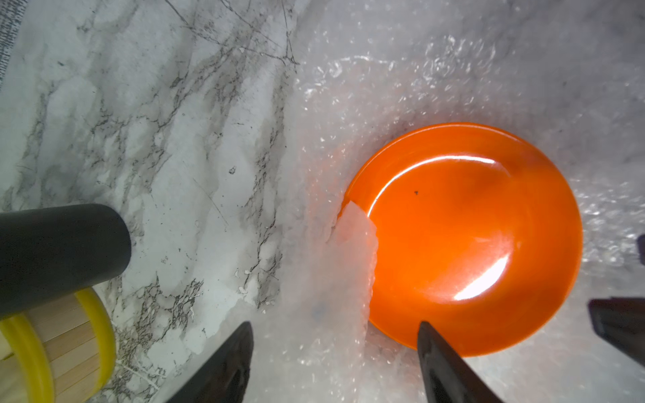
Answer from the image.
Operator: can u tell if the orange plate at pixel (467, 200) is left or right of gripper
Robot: right
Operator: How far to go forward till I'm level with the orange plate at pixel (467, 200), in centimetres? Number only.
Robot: 7.2
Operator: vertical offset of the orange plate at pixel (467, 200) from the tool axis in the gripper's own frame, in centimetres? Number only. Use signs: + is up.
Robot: 2.4
